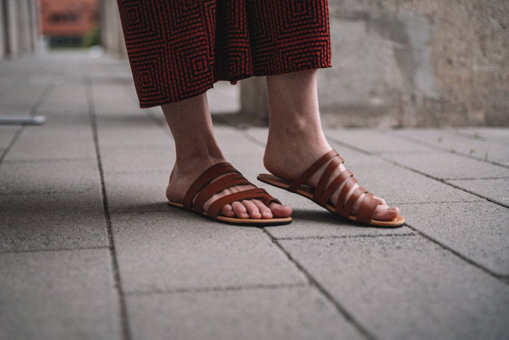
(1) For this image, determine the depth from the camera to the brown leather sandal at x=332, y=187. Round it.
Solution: 1.3 meters
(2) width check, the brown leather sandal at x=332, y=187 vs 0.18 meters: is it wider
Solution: No
